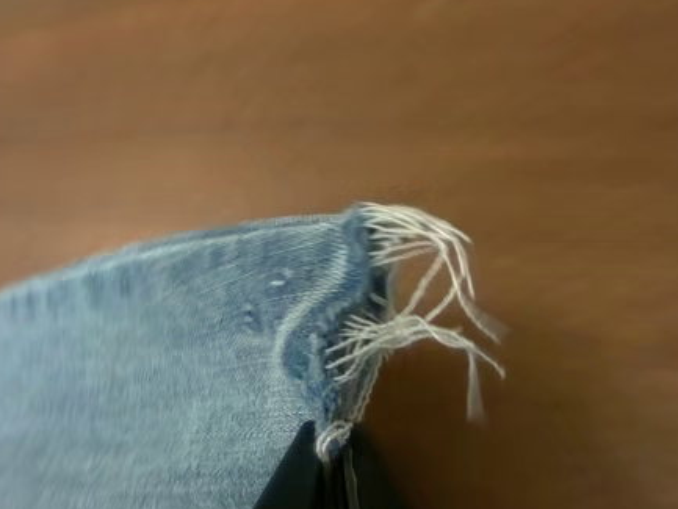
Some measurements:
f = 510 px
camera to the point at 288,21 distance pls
about 225 mm
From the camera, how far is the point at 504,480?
about 127 mm
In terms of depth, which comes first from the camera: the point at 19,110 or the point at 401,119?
the point at 401,119
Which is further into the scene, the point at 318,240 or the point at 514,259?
the point at 318,240
